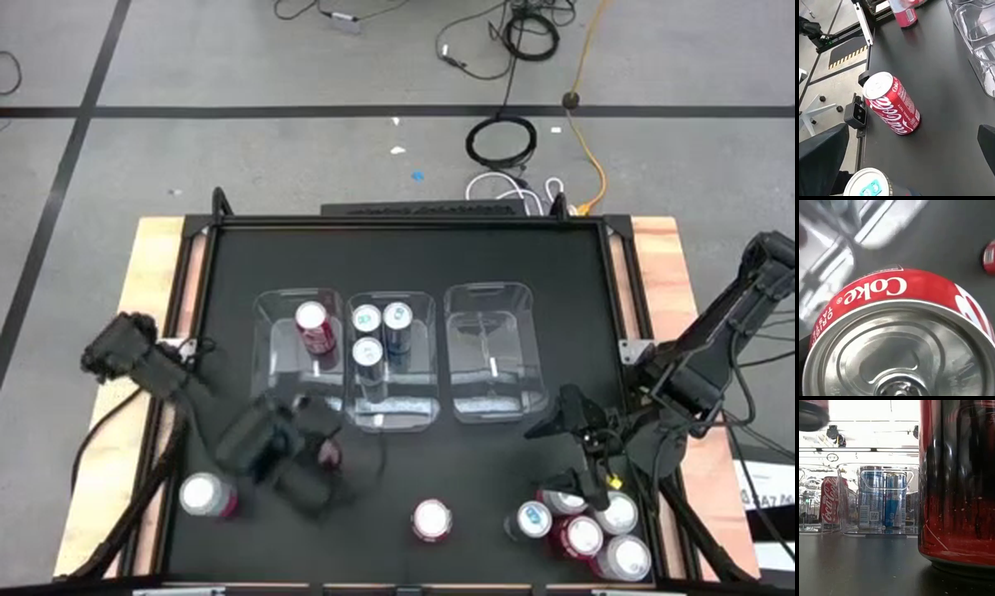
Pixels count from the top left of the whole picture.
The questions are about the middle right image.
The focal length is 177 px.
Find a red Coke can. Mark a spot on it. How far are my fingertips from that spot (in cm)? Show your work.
Where the fingertips would meet: at (895, 330), depth ≈ 11.0 cm
Red Coke can: at (884, 303), depth ≈ 6.0 cm
Forward = object depth - fingertip depth = 6.0 - 11.0 = -5.0 cm
Right of the fingertips ≈ -0.8 cm
Down from the fingertips ≈ -1.8 cm
Straight-line distance = √(forward² + right² + down²) = √((-5.0)² + (-0.8)² + (-1.8)²) = 5.4 cm
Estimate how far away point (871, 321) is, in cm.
6.6
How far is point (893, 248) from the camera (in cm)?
30.0
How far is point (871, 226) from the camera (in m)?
0.30
